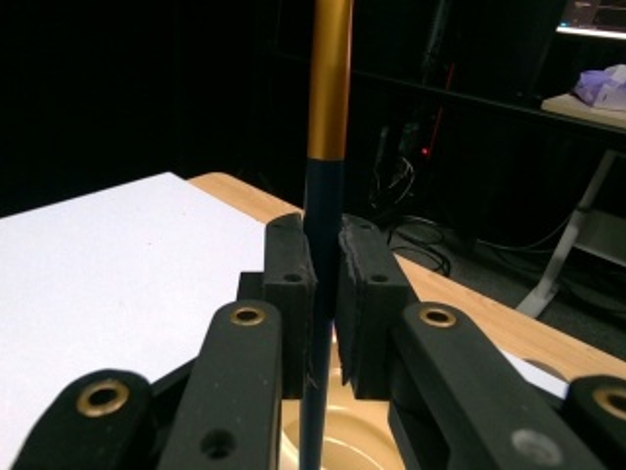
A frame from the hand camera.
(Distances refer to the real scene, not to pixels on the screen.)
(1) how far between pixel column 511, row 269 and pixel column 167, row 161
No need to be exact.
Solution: 1.5 metres
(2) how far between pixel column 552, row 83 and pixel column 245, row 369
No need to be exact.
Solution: 1.8 metres
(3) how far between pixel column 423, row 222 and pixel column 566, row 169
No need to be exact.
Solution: 0.6 metres
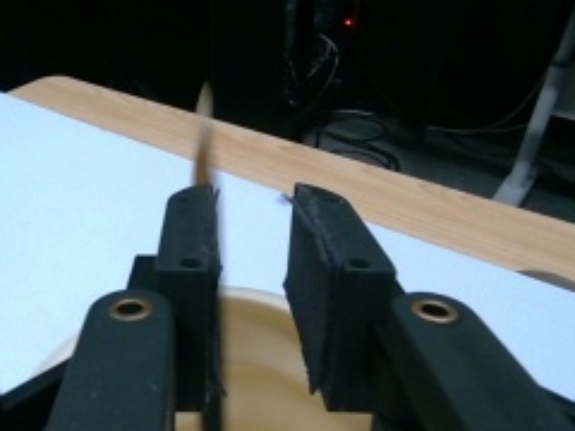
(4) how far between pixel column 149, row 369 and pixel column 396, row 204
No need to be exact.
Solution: 0.4 metres
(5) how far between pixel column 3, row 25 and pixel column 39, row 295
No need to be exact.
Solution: 1.1 metres
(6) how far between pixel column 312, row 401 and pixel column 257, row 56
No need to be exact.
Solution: 1.4 metres
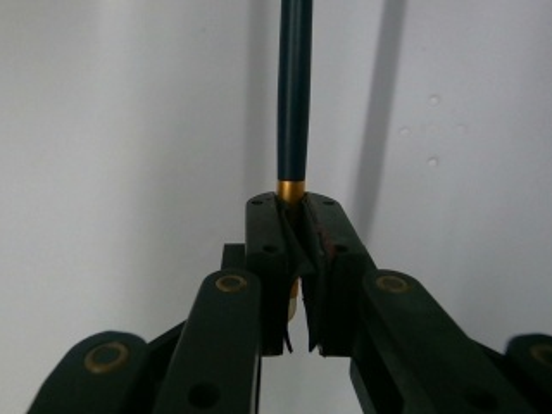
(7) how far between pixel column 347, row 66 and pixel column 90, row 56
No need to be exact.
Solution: 0.1 metres
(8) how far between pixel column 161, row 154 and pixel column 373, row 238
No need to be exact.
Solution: 0.1 metres
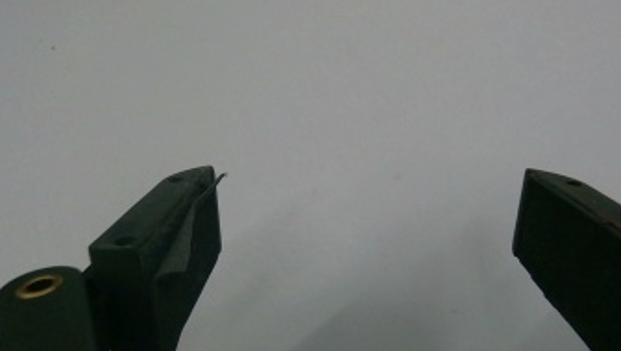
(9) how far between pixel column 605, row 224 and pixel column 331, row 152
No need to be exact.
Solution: 0.1 metres
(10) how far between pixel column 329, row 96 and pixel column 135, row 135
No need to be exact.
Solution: 0.1 metres
